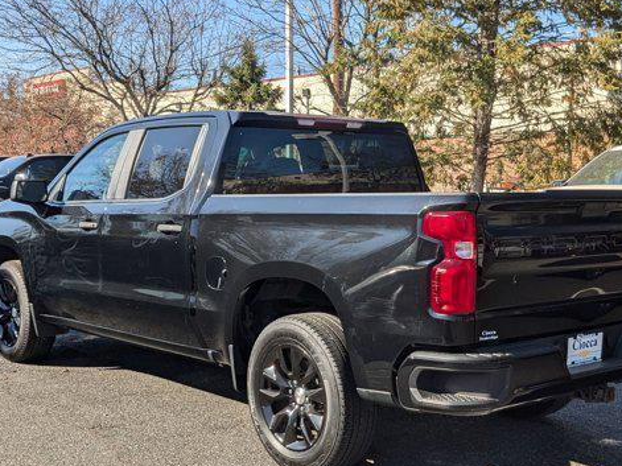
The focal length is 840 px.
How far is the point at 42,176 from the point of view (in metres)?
16.4

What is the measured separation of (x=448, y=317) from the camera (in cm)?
358

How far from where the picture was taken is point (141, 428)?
5065mm

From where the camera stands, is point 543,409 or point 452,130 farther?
point 452,130

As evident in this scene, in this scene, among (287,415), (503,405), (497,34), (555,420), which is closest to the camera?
(503,405)

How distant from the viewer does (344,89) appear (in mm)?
16892

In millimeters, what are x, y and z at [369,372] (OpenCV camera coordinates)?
(270, 650, 3868)

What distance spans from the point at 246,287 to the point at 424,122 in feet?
31.2

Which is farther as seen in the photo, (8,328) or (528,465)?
(8,328)

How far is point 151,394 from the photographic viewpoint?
19.2ft

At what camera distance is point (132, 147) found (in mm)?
5676

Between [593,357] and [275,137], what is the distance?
2.29 m

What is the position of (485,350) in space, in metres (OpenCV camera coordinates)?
(0.76, 0.52, 3.63)

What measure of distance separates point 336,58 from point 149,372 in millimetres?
9401

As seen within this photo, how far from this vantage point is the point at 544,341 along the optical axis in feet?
12.6

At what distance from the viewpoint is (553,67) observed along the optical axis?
43.5 feet

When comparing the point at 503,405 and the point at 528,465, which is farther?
the point at 528,465

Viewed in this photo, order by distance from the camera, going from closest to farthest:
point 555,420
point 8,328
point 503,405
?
point 503,405 < point 555,420 < point 8,328

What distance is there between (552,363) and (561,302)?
33 centimetres

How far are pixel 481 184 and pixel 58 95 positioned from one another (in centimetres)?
2163

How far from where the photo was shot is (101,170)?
595cm

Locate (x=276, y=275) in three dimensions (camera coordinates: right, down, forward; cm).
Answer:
(-18, 22, 434)

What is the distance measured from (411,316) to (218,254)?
1426 mm
